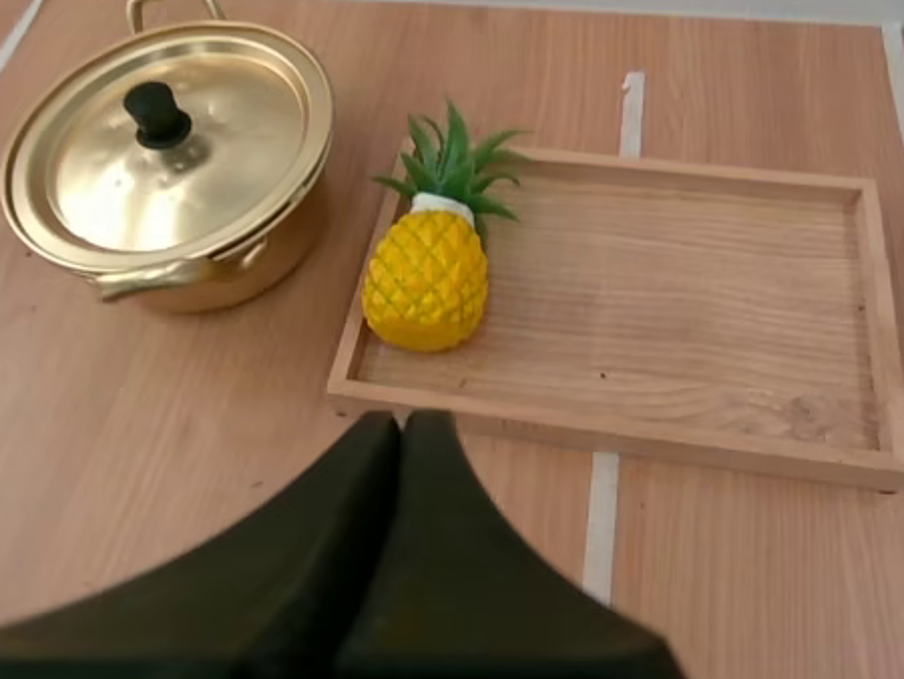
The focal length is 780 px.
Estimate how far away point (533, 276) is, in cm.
41.1
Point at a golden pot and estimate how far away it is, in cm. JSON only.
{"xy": [171, 171], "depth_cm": 38.0}
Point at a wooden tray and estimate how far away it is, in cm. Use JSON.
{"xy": [710, 310], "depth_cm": 39.2}
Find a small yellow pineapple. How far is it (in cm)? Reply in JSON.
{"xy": [430, 272], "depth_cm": 34.8}
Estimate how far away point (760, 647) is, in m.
0.31
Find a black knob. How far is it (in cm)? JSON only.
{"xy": [153, 111], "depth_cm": 37.4}
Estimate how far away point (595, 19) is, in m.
0.53
